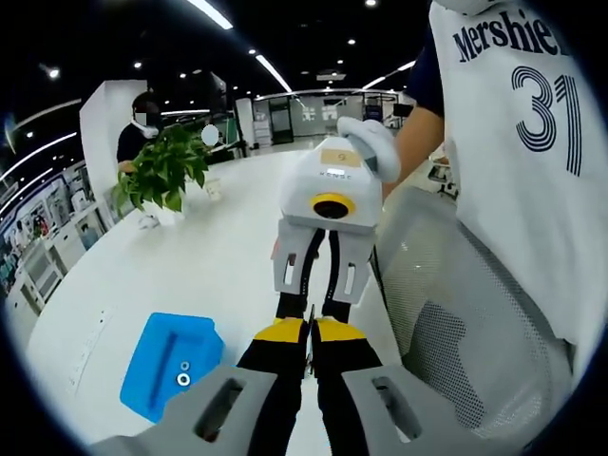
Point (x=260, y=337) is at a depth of 84 mm.
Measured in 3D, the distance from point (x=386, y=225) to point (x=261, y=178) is 768 mm.
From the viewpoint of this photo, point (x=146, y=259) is 435 mm away.
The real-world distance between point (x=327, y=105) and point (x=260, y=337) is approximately 6508 mm.
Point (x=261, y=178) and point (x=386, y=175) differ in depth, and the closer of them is point (x=386, y=175).
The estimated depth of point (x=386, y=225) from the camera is 366 mm.
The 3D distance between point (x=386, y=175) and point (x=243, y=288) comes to 308 mm.
